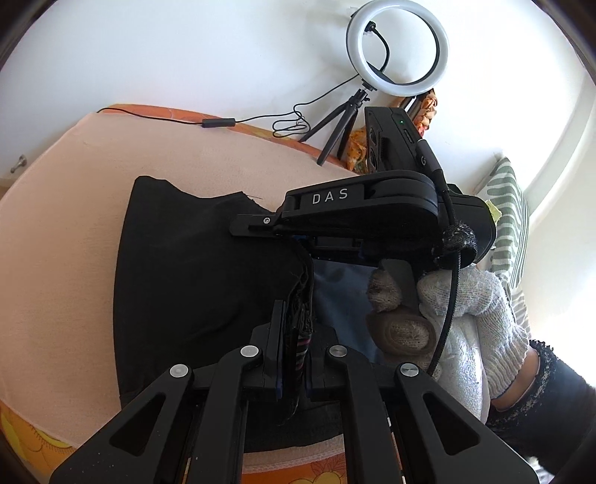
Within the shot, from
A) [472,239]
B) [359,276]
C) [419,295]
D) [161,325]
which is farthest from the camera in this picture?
[359,276]

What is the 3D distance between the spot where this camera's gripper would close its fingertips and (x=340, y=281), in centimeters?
12.9

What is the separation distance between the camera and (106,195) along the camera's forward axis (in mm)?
194

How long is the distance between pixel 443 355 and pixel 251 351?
10.3cm

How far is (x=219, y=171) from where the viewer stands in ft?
1.01

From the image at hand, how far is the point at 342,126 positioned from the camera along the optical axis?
1.483 ft

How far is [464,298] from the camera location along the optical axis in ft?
0.32

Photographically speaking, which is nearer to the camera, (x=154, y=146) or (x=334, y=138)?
(x=154, y=146)

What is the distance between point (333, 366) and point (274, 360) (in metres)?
0.02

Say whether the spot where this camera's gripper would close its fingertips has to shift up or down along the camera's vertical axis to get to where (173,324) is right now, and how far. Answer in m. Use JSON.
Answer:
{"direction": "down", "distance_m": 0.022}

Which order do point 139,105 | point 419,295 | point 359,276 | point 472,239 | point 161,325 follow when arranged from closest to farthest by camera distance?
point 472,239 < point 419,295 < point 161,325 < point 359,276 < point 139,105

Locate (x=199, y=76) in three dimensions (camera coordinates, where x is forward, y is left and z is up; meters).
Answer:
(0.378, 0.213, 0.382)

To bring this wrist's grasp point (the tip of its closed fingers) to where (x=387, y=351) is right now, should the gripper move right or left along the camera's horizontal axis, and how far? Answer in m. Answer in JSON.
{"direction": "right", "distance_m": 0.057}

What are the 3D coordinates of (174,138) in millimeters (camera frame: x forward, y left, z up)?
(324, 204, 186)

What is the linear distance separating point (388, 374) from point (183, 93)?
59.5 centimetres

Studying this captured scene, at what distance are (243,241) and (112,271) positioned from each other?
0.405 feet

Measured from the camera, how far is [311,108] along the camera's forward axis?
0.48 meters

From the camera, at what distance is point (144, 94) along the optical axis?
366 mm

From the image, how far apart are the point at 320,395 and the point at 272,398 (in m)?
0.02

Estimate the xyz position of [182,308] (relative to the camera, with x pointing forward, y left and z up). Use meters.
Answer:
(0.153, 0.083, -0.046)

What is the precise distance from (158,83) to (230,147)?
285 millimetres

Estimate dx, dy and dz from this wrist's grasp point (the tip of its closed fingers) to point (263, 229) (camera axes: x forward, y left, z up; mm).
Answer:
(42, 22, 48)

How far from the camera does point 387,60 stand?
33.9cm

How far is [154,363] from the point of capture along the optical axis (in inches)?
4.63

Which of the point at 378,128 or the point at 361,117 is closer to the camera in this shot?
the point at 378,128

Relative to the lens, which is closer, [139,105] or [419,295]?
[419,295]

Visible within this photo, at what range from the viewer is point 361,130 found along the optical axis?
0.53 meters
